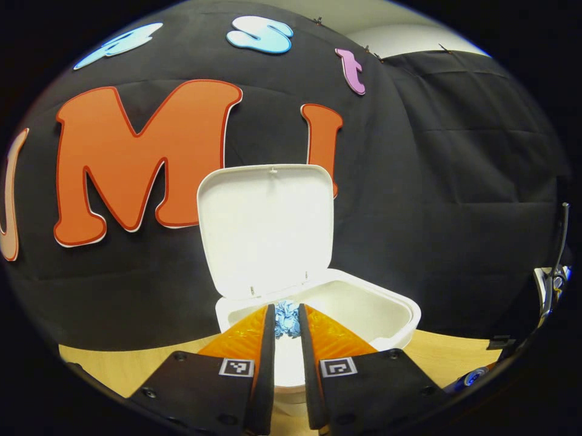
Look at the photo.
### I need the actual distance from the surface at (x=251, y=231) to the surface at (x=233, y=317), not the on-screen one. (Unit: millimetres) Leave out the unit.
133

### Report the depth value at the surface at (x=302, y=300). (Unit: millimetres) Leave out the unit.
275

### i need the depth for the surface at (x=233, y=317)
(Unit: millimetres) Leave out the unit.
214

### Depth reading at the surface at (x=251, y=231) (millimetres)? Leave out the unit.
244

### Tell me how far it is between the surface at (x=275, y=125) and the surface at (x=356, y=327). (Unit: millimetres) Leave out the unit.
453

